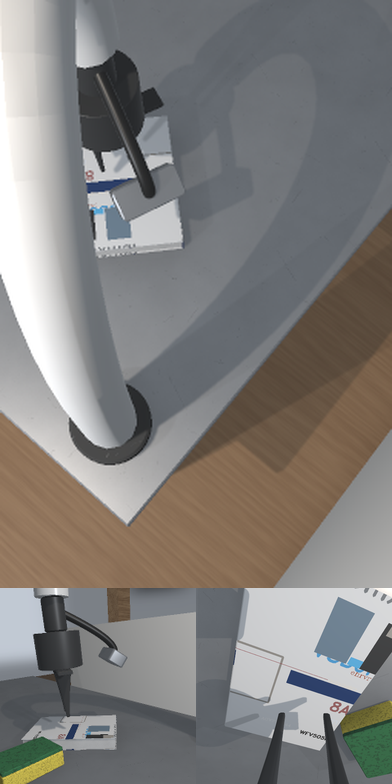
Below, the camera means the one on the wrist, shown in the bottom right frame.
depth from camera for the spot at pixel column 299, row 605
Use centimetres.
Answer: Approximately 10.9 cm.
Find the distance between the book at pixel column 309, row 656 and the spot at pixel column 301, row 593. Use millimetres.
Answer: Approximately 45 mm.
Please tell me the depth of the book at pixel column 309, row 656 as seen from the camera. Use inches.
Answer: The camera is 5.1 in from the book at pixel column 309, row 656.
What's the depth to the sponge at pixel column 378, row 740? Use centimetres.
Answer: I'd estimate 16.6 cm.
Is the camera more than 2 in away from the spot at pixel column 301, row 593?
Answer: Yes.
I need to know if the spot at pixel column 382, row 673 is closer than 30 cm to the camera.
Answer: Yes.
